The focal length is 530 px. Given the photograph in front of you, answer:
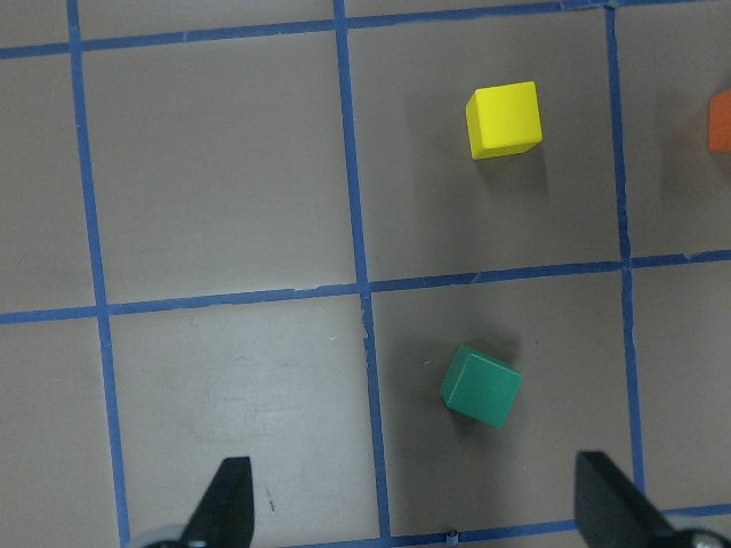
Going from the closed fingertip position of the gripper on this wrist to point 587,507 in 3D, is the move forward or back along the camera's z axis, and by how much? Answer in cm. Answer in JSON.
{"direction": "back", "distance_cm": 2.3}

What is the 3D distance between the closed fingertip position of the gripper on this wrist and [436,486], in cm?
36.1

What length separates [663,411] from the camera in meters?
0.491

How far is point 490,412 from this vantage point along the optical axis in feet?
1.440

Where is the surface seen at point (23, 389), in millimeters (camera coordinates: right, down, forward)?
(-315, 104, 481)

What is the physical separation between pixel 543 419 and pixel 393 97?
0.325 meters

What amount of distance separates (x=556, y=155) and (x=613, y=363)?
19.8 centimetres

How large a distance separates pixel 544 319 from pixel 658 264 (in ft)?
0.383

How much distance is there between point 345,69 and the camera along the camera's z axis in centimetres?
47.6

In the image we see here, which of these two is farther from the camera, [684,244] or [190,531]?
[684,244]

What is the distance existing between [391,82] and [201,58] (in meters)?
0.171

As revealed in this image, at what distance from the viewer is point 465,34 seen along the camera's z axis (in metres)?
0.477

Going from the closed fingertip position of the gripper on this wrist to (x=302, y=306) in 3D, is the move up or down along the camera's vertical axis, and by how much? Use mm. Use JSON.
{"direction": "up", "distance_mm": 30}

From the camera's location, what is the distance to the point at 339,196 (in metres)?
0.480

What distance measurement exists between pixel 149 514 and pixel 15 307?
225 mm

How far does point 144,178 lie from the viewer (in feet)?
1.564

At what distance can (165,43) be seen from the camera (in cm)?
47.3

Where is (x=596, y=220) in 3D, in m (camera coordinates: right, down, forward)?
(0.209, -0.051, 0.484)

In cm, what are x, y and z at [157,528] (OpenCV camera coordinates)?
(-19.5, 23.3, 48.8)

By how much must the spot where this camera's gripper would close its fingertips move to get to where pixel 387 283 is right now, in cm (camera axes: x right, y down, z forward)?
(0.5, -5.1, 32.3)

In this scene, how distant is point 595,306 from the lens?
1.597ft

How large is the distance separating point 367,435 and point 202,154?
0.971 feet

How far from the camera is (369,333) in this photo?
48.4 centimetres

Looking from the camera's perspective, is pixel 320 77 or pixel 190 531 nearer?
pixel 190 531
